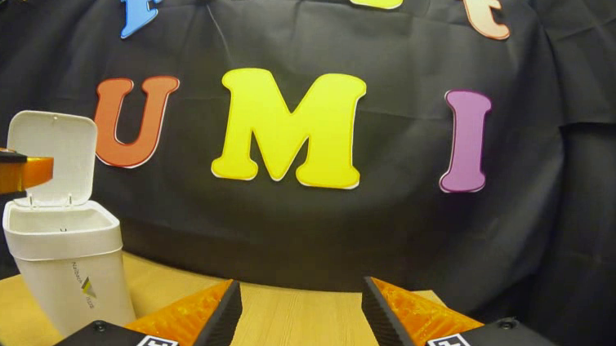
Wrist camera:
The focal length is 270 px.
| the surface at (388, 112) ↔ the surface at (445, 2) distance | 57.0 cm |
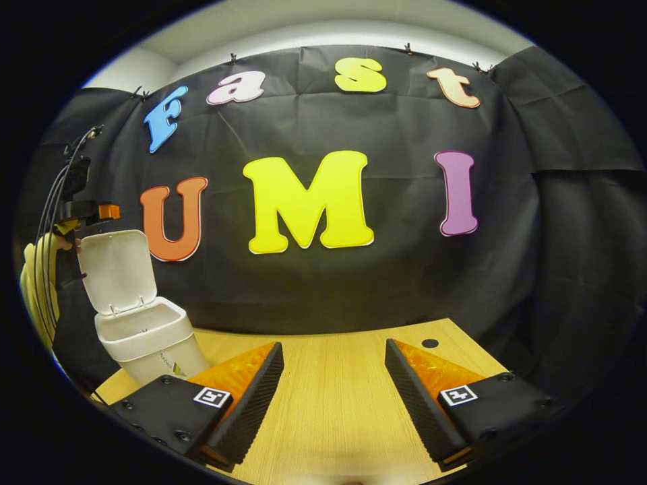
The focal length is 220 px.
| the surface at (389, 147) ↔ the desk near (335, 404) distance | 80.5 cm |
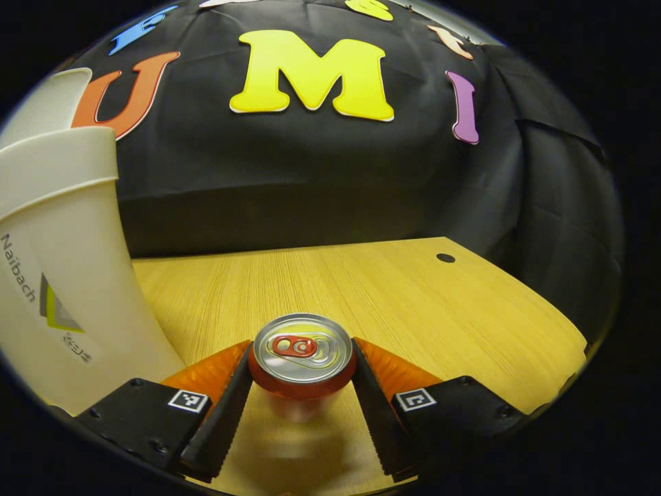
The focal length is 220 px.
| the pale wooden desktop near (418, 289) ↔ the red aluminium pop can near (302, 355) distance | 35.6 cm |
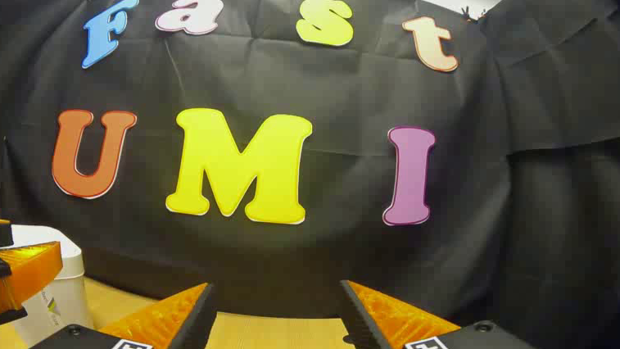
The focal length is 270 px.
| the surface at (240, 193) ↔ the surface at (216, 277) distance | 27.4 cm |
